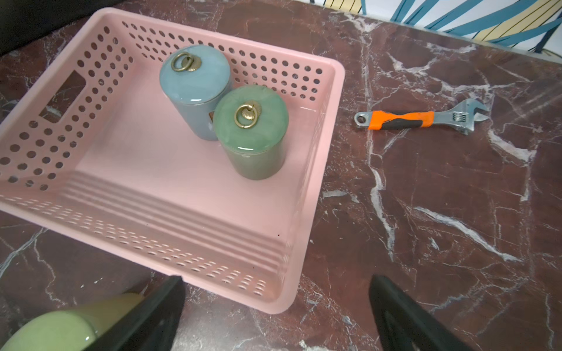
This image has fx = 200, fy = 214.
State which side of the image the green canister at (x=250, y=121) should be moved toward to align with the gripper.
=> right
Tell me if the fingertips are on the left or right side of the blue canister at (x=196, y=83) as seen in the image.
=> right
